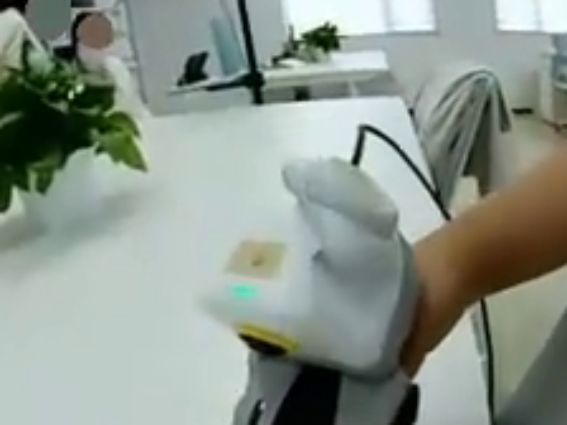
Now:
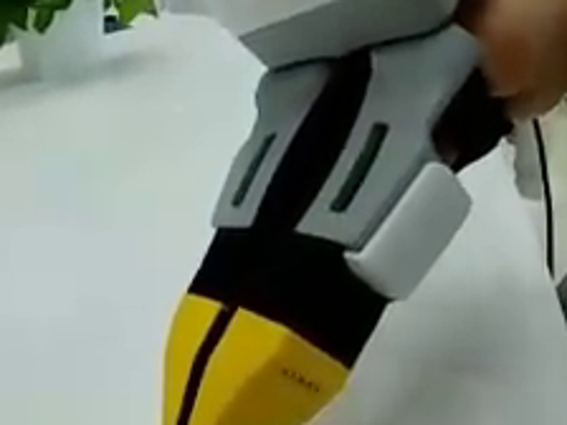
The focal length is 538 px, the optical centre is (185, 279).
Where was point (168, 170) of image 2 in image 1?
[182, 355]
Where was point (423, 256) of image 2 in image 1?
out of view
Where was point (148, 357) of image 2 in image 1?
out of view
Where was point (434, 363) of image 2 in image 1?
out of view
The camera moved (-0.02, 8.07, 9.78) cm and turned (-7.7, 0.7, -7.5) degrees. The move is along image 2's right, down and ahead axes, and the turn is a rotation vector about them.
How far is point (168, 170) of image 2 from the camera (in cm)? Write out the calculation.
Match in image 1: (182, 355)
Lens distortion: small
Without the rotation = (182, 355) rotated by (7.7, -0.7, 7.5) degrees = (170, 281)
Shift in y = 281 - 170 = 111 px
Pixels from centre = 281 - 279 = 2 px
Depth = (focal length * move down - pixels from centre * move ahead) / shift = (538 * 8.07 - 2 * 9.78) / 111 = (4341.66 - 19.56) / 111 = 4322.1 / 111 = 38.9 cm
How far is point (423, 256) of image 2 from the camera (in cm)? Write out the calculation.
Match in image 1: out of view, so can't triangulate
Estimated depth: about 11.9 cm
